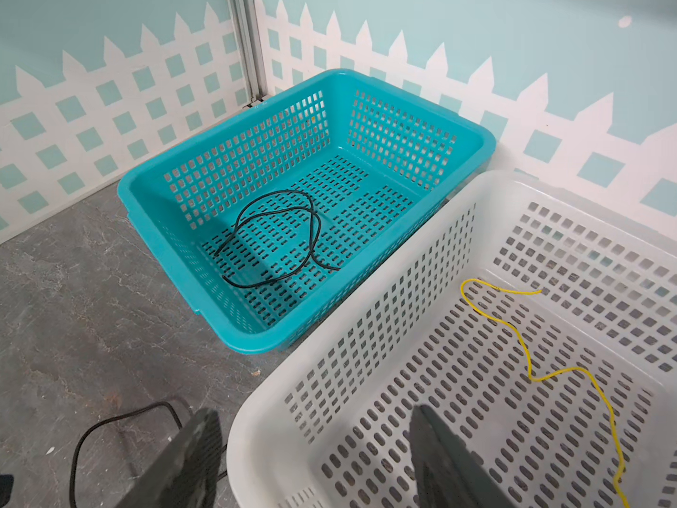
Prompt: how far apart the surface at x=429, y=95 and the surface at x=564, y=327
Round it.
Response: 31 cm

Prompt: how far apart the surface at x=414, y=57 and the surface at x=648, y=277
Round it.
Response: 34 cm

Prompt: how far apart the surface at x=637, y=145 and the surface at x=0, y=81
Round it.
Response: 75 cm

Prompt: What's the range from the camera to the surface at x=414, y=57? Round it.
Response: 43 cm

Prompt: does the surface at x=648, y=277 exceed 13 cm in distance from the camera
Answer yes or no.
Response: Yes

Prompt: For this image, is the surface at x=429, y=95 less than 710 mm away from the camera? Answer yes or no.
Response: Yes

